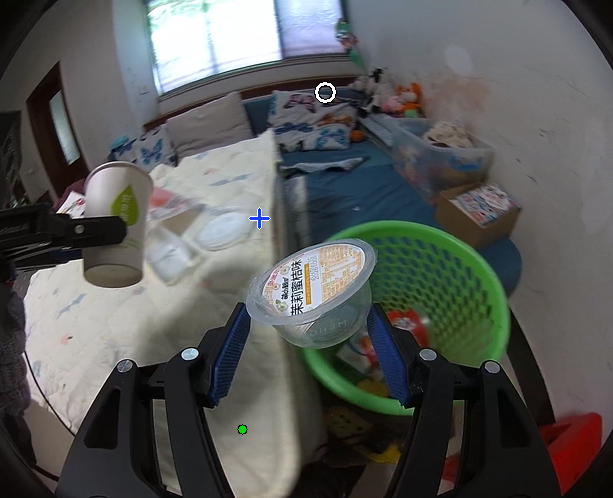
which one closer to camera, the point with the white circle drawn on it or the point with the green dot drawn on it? point with the green dot drawn on it
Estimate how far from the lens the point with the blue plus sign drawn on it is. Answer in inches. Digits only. 13.0
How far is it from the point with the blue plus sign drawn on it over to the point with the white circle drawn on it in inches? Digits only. 59.9
